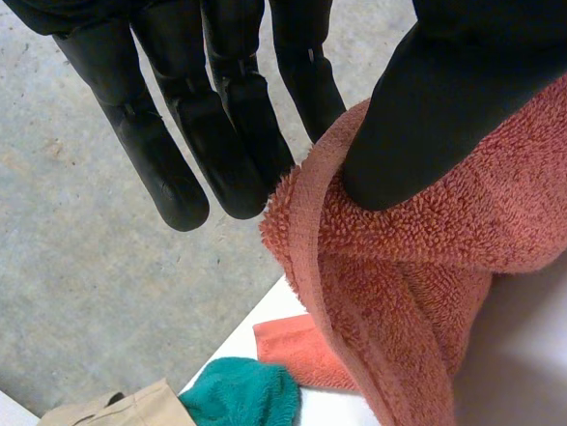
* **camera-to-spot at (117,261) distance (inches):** 23.9
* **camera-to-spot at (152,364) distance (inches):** 24.3
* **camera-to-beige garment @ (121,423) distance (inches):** 12.8
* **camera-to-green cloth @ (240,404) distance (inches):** 11.1
